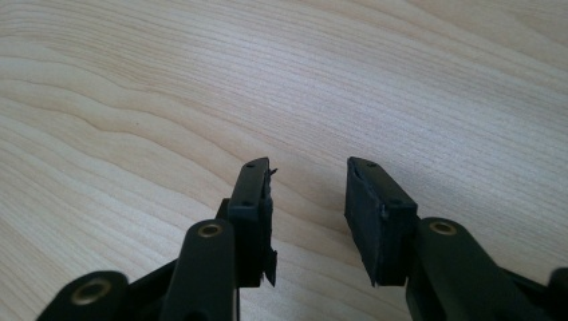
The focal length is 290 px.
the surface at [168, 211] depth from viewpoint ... 14.0 centimeters
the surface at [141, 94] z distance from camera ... 16.3 centimeters
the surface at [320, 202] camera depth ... 12.6 centimeters
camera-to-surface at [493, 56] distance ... 12.6 centimeters
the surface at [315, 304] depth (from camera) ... 11.6 centimeters
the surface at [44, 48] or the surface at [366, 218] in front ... the surface at [366, 218]
